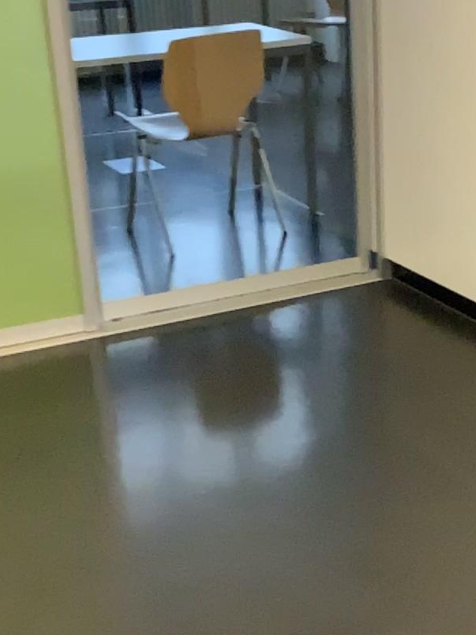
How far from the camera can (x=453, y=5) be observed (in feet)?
12.5

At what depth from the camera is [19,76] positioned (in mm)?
3864

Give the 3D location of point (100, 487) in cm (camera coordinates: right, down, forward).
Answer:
(-33, 42, 310)

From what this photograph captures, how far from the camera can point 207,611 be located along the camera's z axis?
2561mm

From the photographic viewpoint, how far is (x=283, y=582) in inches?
104

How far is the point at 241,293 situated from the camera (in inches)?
170

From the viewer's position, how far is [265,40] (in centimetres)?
494

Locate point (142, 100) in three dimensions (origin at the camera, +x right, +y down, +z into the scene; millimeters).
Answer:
(-375, -862, 5071)

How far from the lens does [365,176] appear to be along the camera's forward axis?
14.4 feet

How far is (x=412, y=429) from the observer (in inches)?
130

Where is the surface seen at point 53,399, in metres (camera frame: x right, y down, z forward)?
(-0.52, 0.23, 3.62)

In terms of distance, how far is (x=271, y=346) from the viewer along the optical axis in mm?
3930
